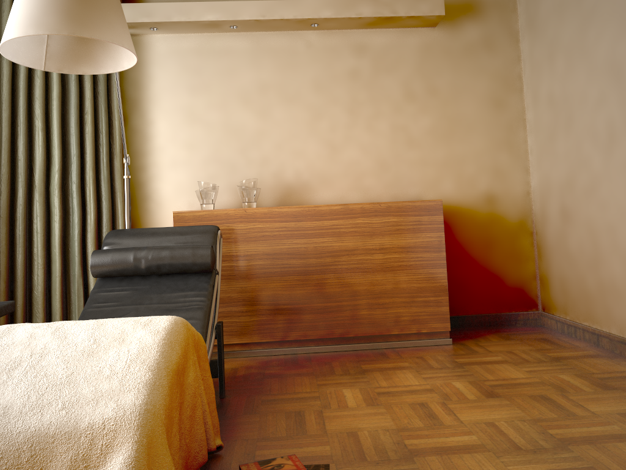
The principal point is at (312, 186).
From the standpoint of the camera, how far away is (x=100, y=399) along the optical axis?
1259 mm

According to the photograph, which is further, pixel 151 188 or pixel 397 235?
pixel 151 188

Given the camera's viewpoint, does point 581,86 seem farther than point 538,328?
No

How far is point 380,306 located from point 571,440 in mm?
1553

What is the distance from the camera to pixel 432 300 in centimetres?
334

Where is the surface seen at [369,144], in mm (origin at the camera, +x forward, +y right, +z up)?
(3839, 402, 296)

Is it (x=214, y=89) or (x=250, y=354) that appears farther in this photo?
(x=214, y=89)

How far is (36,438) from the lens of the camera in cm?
118

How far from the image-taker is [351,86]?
12.7 ft

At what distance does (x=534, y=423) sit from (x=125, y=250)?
188 cm

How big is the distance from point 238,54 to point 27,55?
1955 millimetres

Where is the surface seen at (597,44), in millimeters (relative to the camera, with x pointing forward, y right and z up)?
(3023, 1593, 791)

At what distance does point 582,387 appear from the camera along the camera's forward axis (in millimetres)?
2396

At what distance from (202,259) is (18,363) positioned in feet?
3.81

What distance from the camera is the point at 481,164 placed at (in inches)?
153

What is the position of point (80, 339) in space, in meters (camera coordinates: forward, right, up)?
(1.50, -0.65, -0.42)

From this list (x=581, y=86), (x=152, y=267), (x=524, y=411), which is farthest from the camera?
(x=581, y=86)

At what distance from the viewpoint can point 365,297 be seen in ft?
10.9

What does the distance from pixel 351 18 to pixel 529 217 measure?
1891mm

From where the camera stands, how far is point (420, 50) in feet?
12.8

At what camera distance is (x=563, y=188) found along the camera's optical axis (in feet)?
11.3

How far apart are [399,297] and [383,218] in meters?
0.49

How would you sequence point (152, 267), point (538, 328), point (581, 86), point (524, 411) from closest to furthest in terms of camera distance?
point (524, 411) < point (152, 267) < point (581, 86) < point (538, 328)
